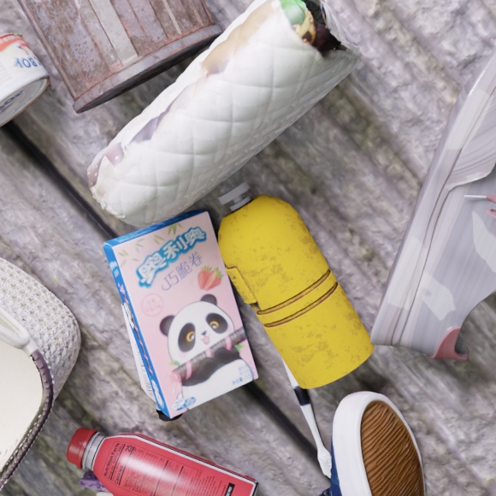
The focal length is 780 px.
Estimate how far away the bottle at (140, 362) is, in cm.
69.4
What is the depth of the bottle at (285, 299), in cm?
62.0
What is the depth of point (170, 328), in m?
0.636
